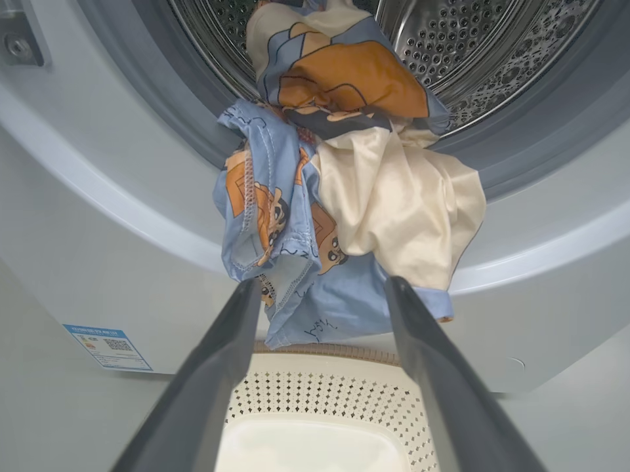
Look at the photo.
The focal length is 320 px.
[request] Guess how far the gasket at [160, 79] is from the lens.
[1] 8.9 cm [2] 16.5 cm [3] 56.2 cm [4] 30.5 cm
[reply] 2
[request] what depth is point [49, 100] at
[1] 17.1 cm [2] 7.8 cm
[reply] 1
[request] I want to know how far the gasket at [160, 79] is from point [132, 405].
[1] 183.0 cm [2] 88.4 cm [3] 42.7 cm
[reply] 3
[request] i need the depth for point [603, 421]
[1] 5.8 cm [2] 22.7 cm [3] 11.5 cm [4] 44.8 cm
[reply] 4
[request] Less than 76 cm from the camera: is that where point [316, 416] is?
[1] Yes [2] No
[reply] 1
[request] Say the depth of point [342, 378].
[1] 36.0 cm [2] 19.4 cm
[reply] 1
